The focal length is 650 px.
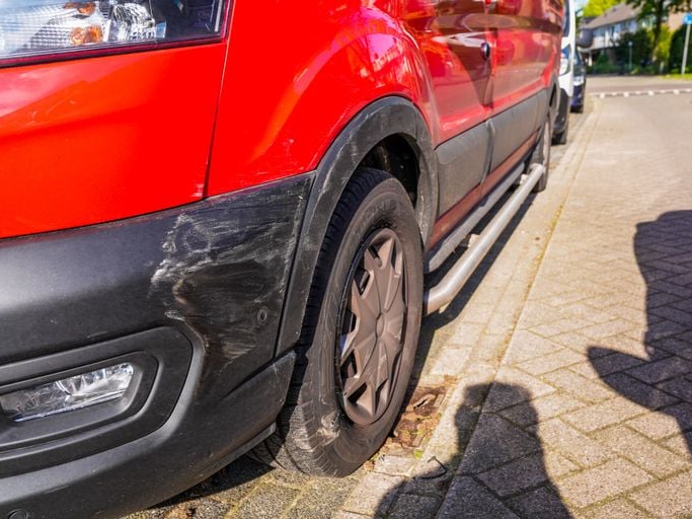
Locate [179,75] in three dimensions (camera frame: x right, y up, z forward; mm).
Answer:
(-335, 370, 1307)

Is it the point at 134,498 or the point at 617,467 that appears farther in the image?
the point at 617,467

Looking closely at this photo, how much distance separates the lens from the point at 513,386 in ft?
9.03

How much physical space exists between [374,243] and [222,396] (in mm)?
868

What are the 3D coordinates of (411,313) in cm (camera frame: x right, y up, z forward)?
(25, -21, 249)

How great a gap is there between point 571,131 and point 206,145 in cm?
1128

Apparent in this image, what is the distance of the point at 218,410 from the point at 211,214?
0.45 m

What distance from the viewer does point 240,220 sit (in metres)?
1.42

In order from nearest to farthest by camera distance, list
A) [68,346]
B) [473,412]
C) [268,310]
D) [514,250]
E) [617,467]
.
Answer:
[68,346], [268,310], [617,467], [473,412], [514,250]

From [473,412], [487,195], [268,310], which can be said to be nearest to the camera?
[268,310]

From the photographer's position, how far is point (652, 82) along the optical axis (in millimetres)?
29890

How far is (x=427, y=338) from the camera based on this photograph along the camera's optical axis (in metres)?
3.32

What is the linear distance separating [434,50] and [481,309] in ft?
5.55

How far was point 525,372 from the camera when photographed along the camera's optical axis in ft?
9.43

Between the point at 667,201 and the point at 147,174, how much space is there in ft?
19.0

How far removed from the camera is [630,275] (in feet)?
13.5

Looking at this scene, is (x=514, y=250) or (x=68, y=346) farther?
(x=514, y=250)

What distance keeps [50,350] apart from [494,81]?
9.01 feet

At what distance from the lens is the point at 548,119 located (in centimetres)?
627

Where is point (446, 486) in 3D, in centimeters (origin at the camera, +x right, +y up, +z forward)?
(33, -75, 215)

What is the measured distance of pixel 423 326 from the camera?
3474 mm

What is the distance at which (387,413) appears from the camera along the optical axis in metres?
2.33

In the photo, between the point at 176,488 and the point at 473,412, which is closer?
the point at 176,488
